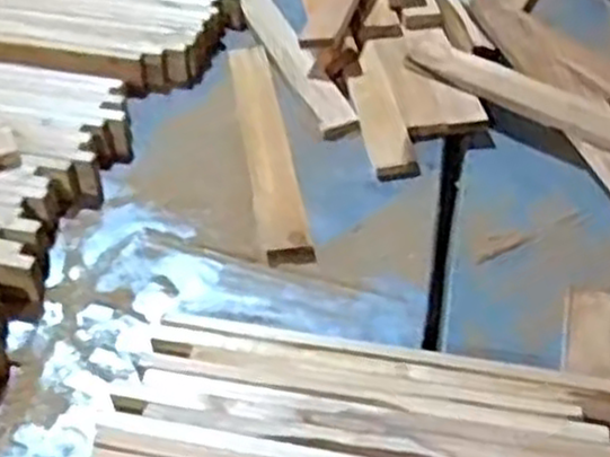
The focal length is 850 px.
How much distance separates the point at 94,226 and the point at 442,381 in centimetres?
49.8

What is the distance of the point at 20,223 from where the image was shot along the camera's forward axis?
1.017 meters

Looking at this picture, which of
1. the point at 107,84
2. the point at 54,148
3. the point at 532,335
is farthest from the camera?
the point at 107,84

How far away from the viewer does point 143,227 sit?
1.083m

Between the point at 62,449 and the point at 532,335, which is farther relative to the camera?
the point at 532,335

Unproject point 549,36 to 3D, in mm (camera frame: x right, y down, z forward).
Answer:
(387, -303, 1358)

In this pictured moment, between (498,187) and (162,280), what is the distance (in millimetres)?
463

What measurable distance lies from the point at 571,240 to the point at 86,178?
2.069ft

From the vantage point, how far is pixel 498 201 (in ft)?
3.720

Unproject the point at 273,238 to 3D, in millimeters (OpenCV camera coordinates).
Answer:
(-39, 13, 1054)

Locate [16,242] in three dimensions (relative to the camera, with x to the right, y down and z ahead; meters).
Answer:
(-0.343, 0.016, 1.004)

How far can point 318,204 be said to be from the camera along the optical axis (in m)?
1.136

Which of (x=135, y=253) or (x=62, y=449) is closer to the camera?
(x=62, y=449)

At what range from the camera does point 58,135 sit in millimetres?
1139

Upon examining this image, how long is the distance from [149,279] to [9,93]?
0.391 metres

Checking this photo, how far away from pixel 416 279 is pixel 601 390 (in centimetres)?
25.6

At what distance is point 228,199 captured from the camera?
1.115m

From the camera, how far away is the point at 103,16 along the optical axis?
1.339m

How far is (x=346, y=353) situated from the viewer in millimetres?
868

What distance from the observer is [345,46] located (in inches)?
50.23

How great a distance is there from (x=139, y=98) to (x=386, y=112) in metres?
0.386

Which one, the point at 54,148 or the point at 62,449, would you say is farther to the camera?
the point at 54,148

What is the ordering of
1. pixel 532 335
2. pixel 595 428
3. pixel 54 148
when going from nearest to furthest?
1. pixel 595 428
2. pixel 532 335
3. pixel 54 148
